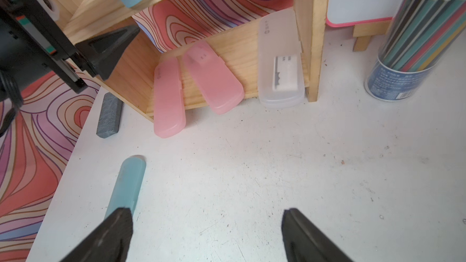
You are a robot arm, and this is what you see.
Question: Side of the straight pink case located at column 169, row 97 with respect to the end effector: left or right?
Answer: Left, I think.

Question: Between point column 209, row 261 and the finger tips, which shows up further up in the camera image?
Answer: In the camera image, the finger tips appear further up.

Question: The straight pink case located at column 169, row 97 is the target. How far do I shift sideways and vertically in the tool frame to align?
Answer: It's 10.1 cm to the left and 6.1 cm down in the gripper's frame.

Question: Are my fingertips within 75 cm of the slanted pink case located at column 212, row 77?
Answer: Yes.

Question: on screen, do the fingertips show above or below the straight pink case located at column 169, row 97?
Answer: In the photo, the fingertips are below the straight pink case located at column 169, row 97.

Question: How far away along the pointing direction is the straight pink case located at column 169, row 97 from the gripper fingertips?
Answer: Close to 33.6 cm.

